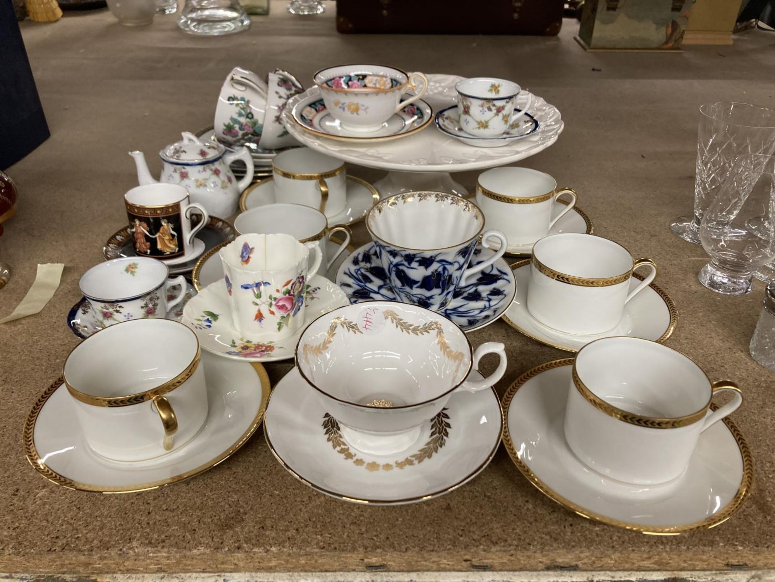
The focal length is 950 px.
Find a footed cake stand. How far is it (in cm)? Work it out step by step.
Pixel: (431, 144)
Edges: (303, 144), (559, 135)
Size in pixels = √((559 - 303)² + (144 - 135)²) = 256 px
True size ≈ 22.0 cm
Distance = focal length · true size / size in pixels = 950 · 22.0 / 256 = 81.6 cm
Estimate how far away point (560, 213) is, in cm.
84.4
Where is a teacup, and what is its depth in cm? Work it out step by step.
Pixel: (387, 369)
Edges: (299, 371), (505, 368)
Size in pixels = √((505 - 299)² + (371 - 368)²) = 206 px
True size ≈ 13.0 cm
Distance = focal length · true size / size in pixels = 950 · 13.0 / 206 = 60.0 cm
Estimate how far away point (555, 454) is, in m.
0.58
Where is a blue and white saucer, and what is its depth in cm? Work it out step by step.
Pixel: (463, 300)
Edges: (336, 274), (513, 297)
Size in pixels = √((513 - 336)² + (297 - 274)²) = 178 px
True size ≈ 13.4 cm
Distance = focal length · true size / size in pixels = 950 · 13.4 / 178 = 71.5 cm
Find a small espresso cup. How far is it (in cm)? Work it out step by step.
Pixel: (639, 410)
Edges: (566, 408), (732, 411)
Size in pixels = √((732 - 566)² + (411 - 408)²) = 166 px
True size ≈ 9.9 cm
Distance = focal length · true size / size in pixels = 950 · 9.9 / 166 = 56.7 cm
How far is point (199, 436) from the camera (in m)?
0.60
